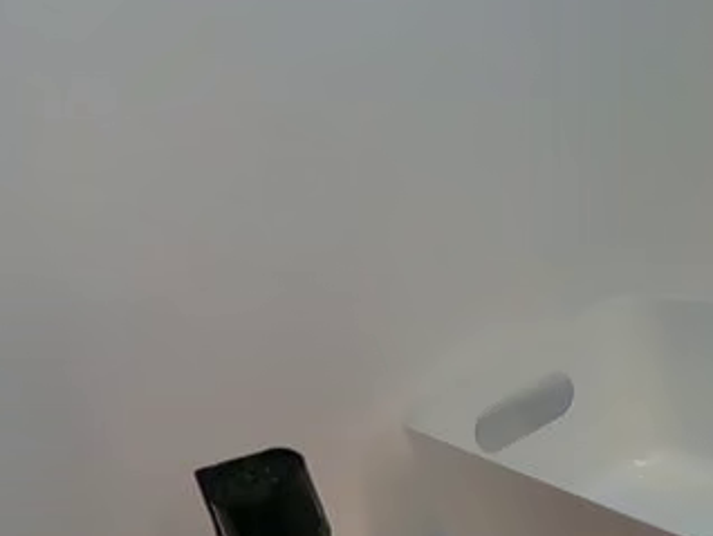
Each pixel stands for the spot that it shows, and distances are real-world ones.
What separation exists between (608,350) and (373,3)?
0.261m

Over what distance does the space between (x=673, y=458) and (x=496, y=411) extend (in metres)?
0.126

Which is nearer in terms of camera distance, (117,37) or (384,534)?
(117,37)

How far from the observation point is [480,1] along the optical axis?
567 millimetres

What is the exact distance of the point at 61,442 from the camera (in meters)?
0.432

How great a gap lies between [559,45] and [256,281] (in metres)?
0.263

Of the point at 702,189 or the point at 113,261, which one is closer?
the point at 113,261

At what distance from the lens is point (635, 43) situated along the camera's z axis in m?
0.646

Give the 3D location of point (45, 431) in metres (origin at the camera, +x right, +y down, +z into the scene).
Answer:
(-0.157, 0.083, 0.426)

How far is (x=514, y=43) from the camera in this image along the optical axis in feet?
1.921

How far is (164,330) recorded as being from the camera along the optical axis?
1.514 feet

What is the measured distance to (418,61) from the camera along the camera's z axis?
54.4cm

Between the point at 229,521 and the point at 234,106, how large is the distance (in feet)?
0.749

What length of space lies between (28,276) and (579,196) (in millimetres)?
379

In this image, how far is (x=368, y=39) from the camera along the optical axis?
522 millimetres

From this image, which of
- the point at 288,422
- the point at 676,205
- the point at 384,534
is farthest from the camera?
the point at 676,205

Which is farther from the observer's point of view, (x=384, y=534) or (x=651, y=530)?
(x=384, y=534)

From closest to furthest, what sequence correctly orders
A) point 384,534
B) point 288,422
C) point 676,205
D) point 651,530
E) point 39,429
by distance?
point 651,530
point 39,429
point 288,422
point 384,534
point 676,205

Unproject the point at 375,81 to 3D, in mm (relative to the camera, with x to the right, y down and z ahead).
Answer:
(9, -107, 528)

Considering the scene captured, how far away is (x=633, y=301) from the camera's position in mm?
586

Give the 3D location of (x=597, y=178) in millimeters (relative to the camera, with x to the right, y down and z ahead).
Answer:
(161, -60, 639)

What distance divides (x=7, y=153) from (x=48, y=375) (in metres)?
0.111

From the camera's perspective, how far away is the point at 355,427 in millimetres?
540
